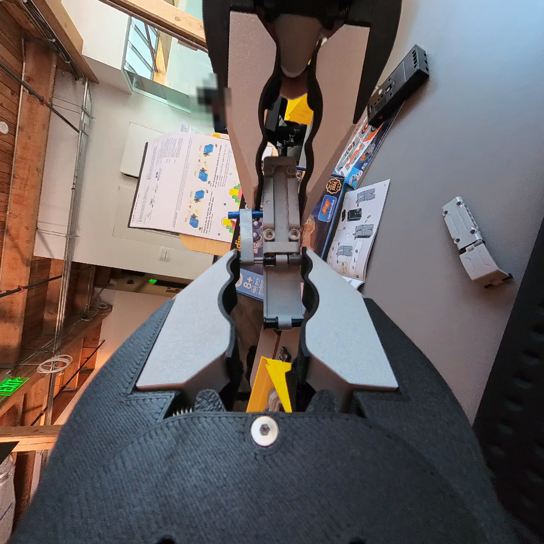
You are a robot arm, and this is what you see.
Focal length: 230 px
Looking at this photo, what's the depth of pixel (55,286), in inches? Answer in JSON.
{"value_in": 175.7}

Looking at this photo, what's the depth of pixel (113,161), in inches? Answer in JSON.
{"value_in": 156.3}

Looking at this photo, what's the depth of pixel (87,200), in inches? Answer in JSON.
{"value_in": 155.1}

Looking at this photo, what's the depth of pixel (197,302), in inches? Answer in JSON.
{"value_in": 3.6}

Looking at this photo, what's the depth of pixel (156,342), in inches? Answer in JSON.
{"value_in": 2.9}

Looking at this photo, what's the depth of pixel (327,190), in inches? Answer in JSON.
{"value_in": 19.1}

